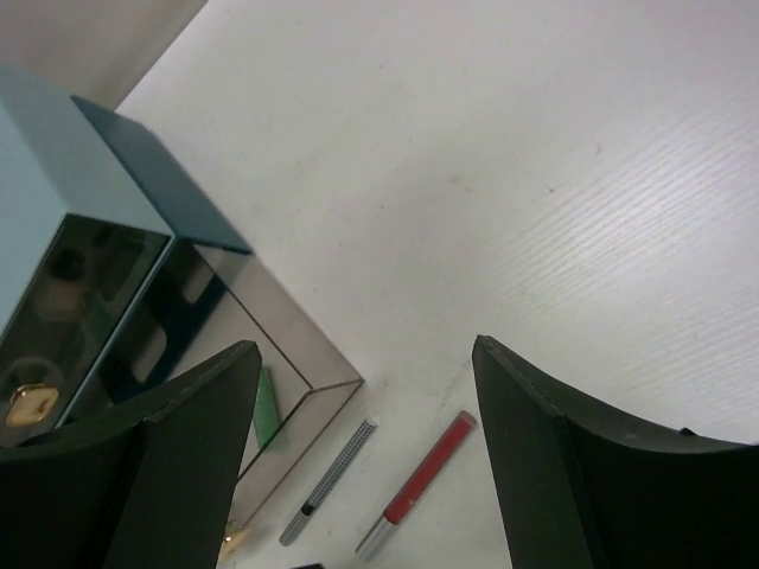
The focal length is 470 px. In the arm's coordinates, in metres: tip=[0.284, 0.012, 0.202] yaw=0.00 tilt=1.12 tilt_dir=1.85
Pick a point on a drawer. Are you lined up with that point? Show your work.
Drawer: at (286, 324)
Spot straight below the gripper: (513, 357)
Error right in the picture ≈ -0.188 m
Error up in the picture ≈ 0.031 m
Picture right, in the arm's axes = (cos(yaw), sin(yaw)) = (cos(0.00), sin(0.00)) = (1.000, 0.000)
Picture up, in the arm's axes = (-sin(yaw), cos(yaw)) = (0.000, 1.000)
Move = error right · picture right + error up · picture up = -0.188 · (1.000, 0.000) + 0.031 · (0.000, 1.000) = (-0.188, 0.031) m
Target = tip + move = (0.284, 0.012) + (-0.188, 0.031) = (0.096, 0.043) m
Length of the move = √((-0.188)² + 0.031²) = 0.191 m
Lined up (within 0.02 m)? 0.191 ≥ 0.02, so no
